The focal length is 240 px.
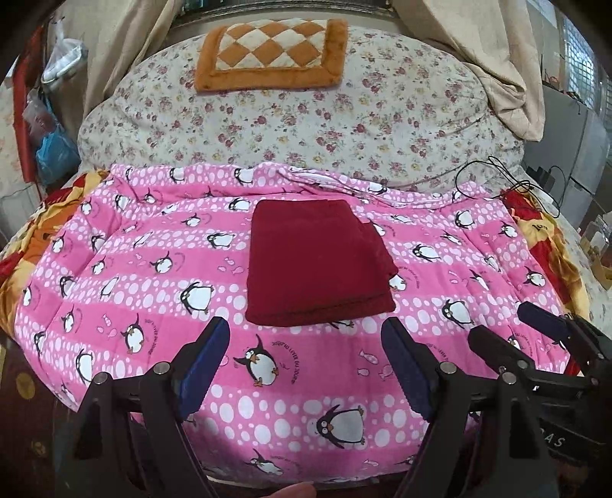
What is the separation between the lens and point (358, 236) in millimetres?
356

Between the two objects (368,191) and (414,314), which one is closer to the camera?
(414,314)

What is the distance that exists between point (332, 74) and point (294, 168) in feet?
0.913

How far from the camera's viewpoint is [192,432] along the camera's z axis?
186 millimetres

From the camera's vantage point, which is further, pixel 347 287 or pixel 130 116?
pixel 130 116

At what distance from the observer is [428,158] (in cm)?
54.2

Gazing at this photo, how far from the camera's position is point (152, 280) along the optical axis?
0.318m

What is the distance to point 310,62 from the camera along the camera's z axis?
45.2 cm

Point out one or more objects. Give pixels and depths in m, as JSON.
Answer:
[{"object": "dark red folded cloth", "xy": [318, 264], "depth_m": 0.316}, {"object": "pink penguin-print blanket", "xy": [134, 276], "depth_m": 0.320}]

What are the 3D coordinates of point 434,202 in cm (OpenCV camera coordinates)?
(33.5, -14.1, 53.9)

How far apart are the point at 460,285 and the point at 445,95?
565mm

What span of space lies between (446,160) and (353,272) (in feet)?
1.644

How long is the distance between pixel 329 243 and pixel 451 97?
61.6cm

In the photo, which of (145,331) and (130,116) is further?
(130,116)

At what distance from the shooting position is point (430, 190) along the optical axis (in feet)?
1.798

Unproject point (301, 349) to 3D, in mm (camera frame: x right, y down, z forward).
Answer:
(-6, 107, 256)

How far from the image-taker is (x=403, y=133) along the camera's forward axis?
54.2 cm

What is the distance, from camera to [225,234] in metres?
0.423
